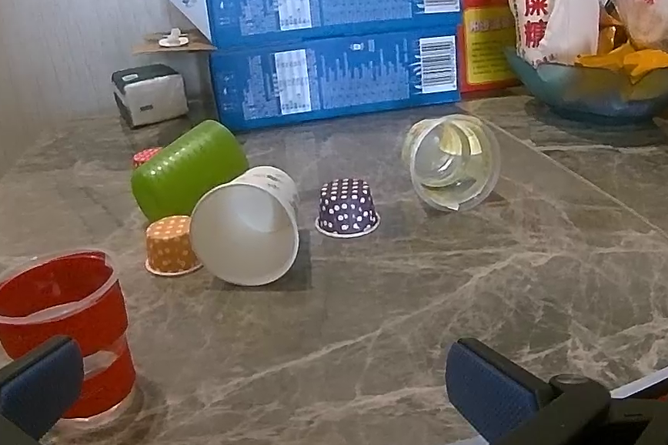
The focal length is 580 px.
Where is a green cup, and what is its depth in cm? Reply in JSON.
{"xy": [205, 159], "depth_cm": 46.7}
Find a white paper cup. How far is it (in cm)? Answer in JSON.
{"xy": [244, 229], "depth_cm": 37.2}
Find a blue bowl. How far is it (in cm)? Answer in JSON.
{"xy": [578, 93], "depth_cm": 53.9}
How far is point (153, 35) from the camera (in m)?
0.85
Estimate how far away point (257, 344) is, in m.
0.33
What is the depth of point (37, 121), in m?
0.91
